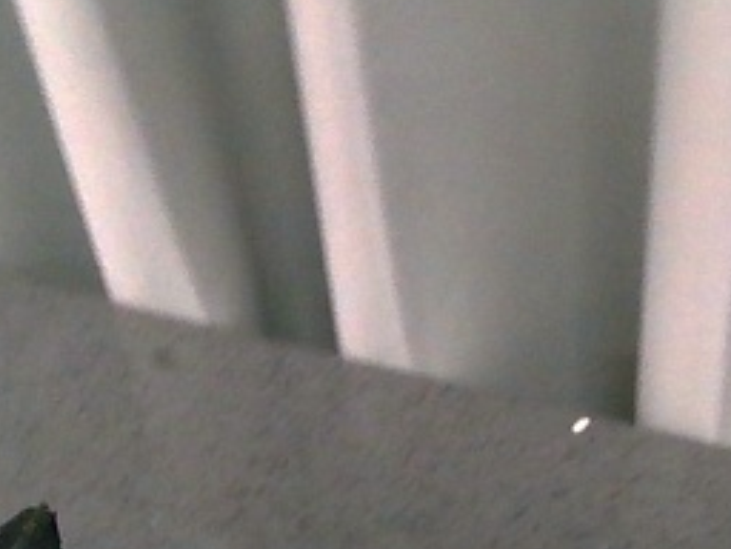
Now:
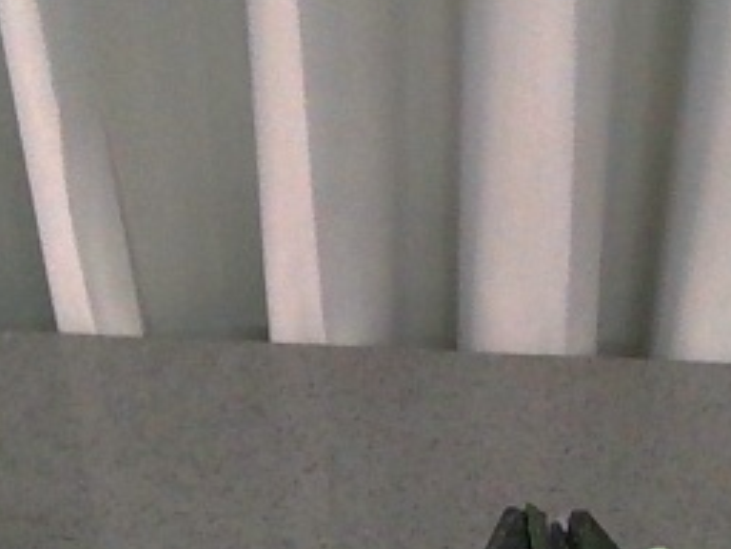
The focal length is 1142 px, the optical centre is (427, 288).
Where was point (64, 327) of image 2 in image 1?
[666, 419]
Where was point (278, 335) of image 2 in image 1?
out of view
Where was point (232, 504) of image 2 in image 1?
out of view
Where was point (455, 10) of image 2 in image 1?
out of view
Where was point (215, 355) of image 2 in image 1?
out of view
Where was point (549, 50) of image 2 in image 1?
out of view
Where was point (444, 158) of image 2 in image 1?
out of view
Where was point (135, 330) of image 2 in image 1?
out of view
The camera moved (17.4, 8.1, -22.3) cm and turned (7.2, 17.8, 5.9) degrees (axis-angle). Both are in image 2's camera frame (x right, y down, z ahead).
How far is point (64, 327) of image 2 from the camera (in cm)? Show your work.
Same point in image 1: (666, 419)
Lens distortion: small
Without the rotation = (666, 419) rotated by (-7.2, -17.8, -5.9) degrees = (329, 557)
Parallax in x = 329 - 64 = 265 px
Pixels from centre = 329 - 427 = -98 px
Depth = (focal length * move right - pixels from centre * move ahead) / parallax = (1142 * 17.4 - (-98) * (-22.3)) / 265 = (19870.8 - 2185.4) / 265 = 17685.4 / 265 = 66.7 cm
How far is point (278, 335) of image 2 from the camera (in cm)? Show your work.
Same point in image 1: out of view, so can't triangulate
Depth ≈ 65.1 cm
